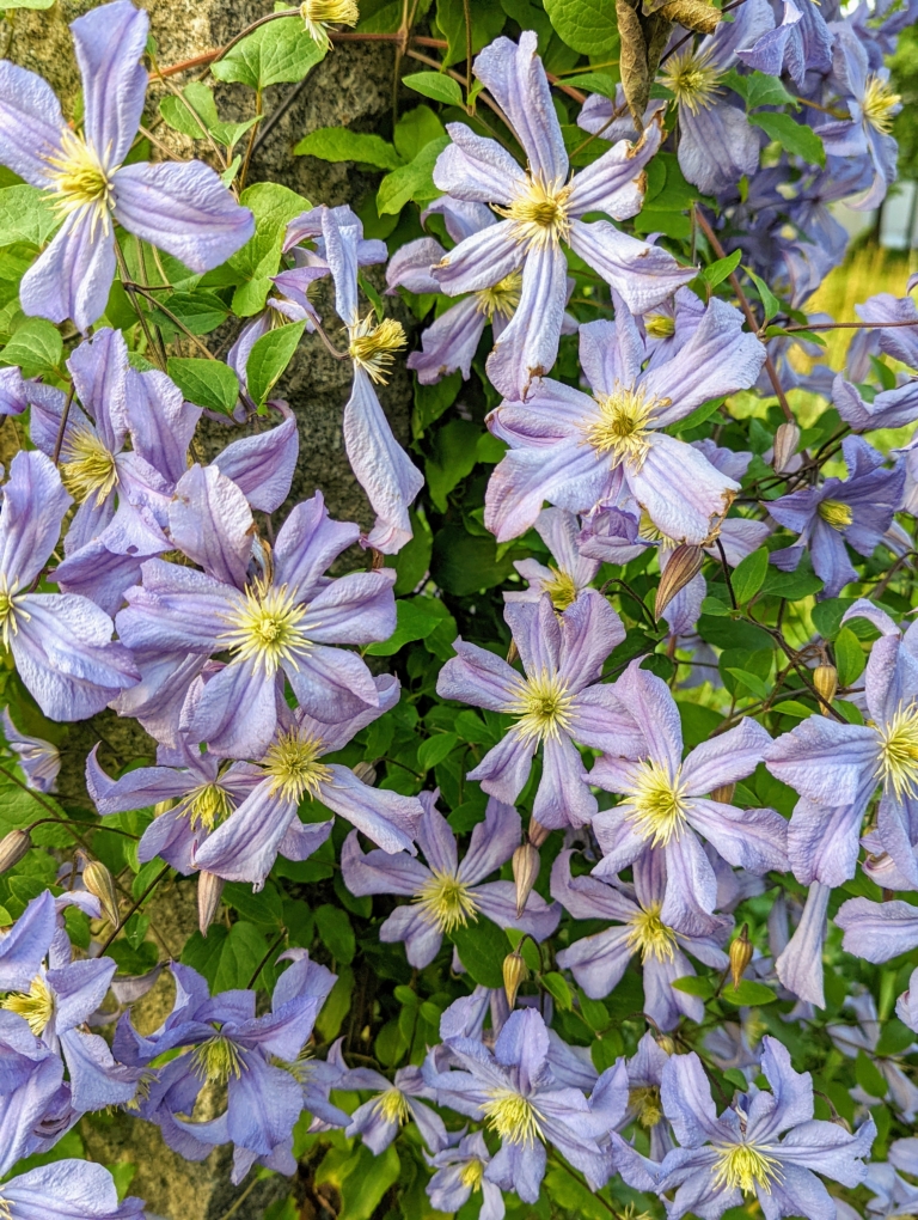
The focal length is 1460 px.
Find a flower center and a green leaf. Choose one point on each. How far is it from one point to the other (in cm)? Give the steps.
Flower center: pixel (265, 627), depth ≈ 48.2 cm
Green leaf: pixel (270, 55), depth ≈ 55.1 cm
Offset in the image plane ≈ 21.5 cm
Depth offset = 55.1 - 48.2 = 6.9 cm
Straight-line distance = sqrt(offset in the image plane^2 + depth offset^2) = sqrt(21.5^2 + 6.9^2) = 22.6 cm
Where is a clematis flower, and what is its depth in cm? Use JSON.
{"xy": [544, 218], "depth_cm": 52.0}
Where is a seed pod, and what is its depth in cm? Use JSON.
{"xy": [677, 574], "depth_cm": 52.5}
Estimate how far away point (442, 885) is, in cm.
64.3
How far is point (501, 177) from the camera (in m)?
0.521
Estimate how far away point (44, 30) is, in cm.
60.7
